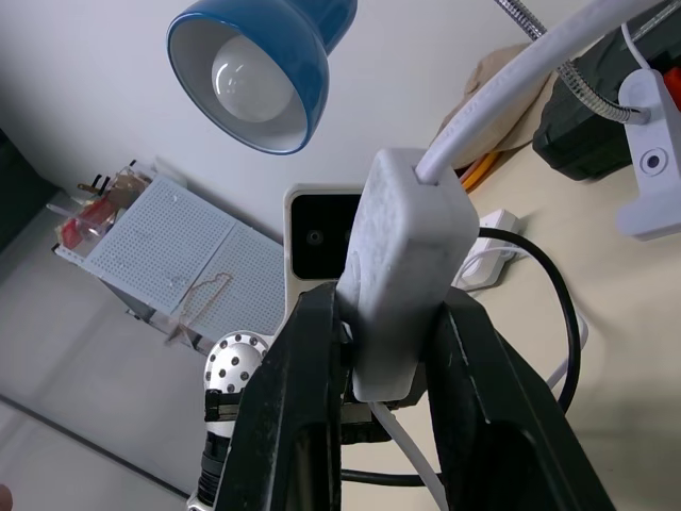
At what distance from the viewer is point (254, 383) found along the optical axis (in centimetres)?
6.7

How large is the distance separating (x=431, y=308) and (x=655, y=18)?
0.347 meters

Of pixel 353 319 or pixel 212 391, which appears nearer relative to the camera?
pixel 353 319

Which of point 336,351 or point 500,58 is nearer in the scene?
point 336,351

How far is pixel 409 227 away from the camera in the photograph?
0.068 metres

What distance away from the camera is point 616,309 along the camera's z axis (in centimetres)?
27.0

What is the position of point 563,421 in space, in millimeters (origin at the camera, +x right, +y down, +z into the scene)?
(33, 24, 60)

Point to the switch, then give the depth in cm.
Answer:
(410,265), 7.2 cm

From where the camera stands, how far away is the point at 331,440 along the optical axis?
61 millimetres

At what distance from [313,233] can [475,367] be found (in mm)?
131

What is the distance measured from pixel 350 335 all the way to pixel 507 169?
1.856 ft

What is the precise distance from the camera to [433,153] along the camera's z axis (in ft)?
0.239

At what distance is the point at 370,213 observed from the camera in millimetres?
79

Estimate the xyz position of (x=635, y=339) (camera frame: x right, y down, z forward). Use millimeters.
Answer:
(178, 50, 246)

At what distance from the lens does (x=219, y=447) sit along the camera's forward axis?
312 mm

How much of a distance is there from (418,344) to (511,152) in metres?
0.592

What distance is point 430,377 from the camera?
0.080 metres

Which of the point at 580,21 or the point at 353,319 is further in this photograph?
the point at 353,319
